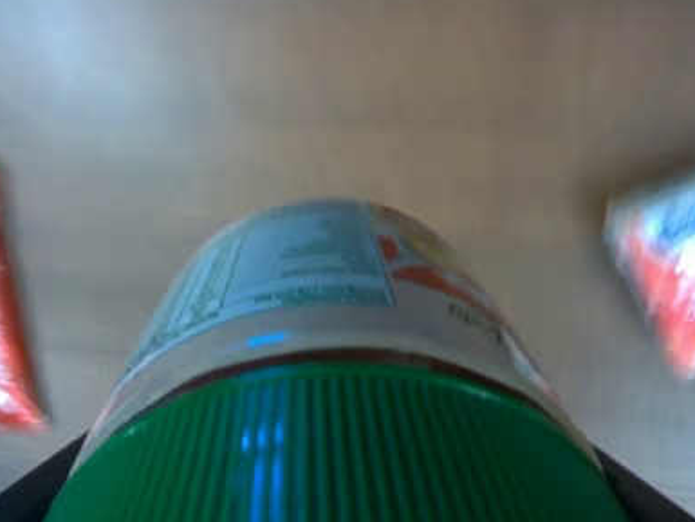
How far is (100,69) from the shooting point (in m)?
0.27

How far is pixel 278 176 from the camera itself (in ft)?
0.90

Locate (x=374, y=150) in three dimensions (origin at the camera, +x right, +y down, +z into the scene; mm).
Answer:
(12, -50, 265)

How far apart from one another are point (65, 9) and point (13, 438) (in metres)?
0.25

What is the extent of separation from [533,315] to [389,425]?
0.758 feet

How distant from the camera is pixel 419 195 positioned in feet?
0.88

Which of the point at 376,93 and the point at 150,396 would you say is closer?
the point at 150,396

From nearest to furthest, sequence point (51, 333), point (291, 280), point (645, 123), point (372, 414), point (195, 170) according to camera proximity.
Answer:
point (372, 414)
point (291, 280)
point (645, 123)
point (195, 170)
point (51, 333)

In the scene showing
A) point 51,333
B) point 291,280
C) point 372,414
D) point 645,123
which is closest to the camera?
point 372,414

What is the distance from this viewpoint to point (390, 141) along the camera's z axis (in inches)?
10.35

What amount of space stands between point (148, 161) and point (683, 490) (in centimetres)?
30.8

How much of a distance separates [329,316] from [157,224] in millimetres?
235

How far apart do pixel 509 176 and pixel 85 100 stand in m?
0.20

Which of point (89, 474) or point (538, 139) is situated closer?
point (89, 474)

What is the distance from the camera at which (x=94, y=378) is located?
0.32m

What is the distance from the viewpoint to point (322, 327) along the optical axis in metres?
0.07

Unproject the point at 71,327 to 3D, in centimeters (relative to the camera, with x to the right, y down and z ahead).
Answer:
(-15.0, 3.6, 31.6)

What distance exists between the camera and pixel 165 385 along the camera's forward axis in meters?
0.07

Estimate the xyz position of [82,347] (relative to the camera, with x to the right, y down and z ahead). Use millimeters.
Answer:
(-146, 47, 319)

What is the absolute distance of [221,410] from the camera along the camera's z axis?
6.4 centimetres

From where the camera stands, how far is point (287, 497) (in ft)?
0.18

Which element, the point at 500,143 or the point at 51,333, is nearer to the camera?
the point at 500,143

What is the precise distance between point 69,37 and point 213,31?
7.2cm
